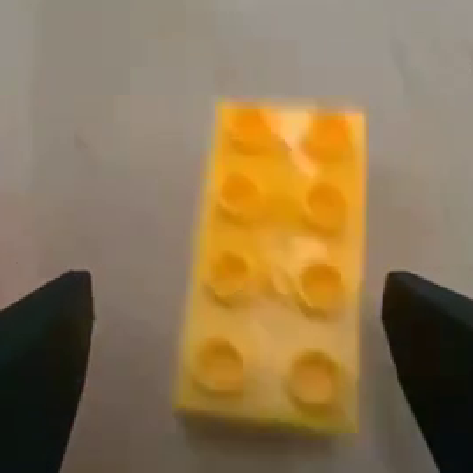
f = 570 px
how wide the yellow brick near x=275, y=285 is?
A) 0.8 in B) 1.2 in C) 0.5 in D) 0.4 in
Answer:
B
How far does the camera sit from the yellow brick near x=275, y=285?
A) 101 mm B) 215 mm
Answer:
A
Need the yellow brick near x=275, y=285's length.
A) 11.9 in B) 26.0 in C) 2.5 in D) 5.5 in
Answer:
C
